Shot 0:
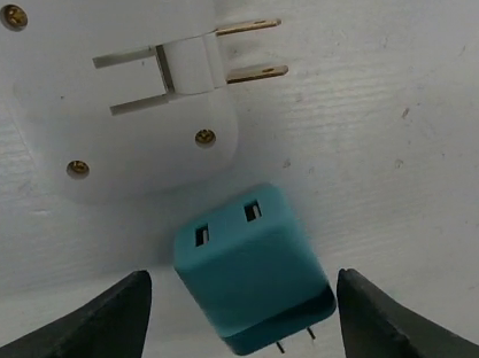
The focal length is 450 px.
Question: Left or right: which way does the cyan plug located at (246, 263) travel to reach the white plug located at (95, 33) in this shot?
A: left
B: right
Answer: A

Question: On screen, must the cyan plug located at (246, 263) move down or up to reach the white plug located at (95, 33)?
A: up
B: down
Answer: A

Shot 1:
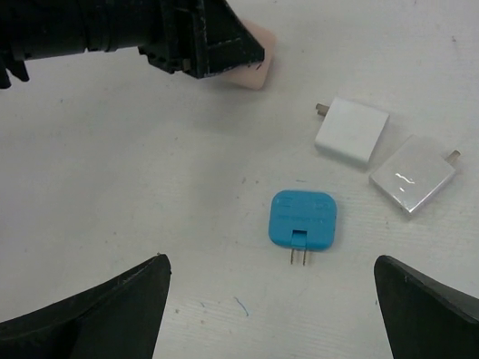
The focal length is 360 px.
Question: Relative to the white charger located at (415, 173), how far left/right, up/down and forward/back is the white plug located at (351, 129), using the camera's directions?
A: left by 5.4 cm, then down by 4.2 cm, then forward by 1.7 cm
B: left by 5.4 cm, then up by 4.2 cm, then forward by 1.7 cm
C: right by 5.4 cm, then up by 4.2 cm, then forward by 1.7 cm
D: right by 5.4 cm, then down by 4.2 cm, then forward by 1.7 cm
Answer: B

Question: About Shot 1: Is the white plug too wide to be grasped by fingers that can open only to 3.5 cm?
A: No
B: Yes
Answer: B

